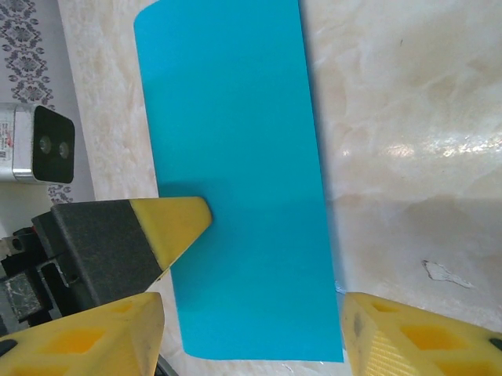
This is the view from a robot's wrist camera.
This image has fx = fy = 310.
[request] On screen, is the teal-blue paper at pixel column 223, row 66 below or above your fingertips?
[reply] above
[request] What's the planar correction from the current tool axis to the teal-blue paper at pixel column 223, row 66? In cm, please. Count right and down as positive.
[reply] [-1.5, -6.1]
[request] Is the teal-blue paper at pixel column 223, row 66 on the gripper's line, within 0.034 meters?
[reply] no
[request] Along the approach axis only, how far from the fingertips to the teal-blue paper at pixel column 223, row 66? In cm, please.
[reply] 10.9
